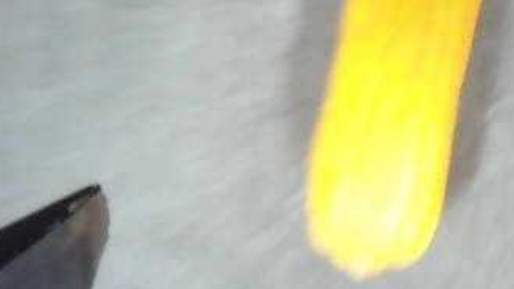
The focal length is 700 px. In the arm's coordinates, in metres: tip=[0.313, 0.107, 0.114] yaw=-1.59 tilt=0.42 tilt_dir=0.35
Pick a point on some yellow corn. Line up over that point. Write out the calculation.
Yellow corn: pixel (378, 165)
Spot straight below the gripper: (395, 167)
Gap right in the picture: about -0.005 m
Gap up in the picture: about 0.000 m
Picture right, in the arm's axes = (cos(yaw), sin(yaw)) = (cos(-1.59), sin(-1.59)) = (-0.019, -1.000)
Picture up, in the arm's axes = (-sin(yaw), cos(yaw)) = (1.000, -0.019)
Move = gap right * picture right + gap up * picture up = -0.005 * (-0.019, -1.000) + 0.000 * (1.000, -0.019) = (0.000, 0.005) m
New position = tip + move = (0.313, 0.107) + (0.000, 0.005) = (0.313, 0.112) m
Length of the move = sqrt(0.000^2 + 0.005^2) = 0.005 m
Lined up before moving (within 0.02 m)? 0.005 < 0.02, so yes
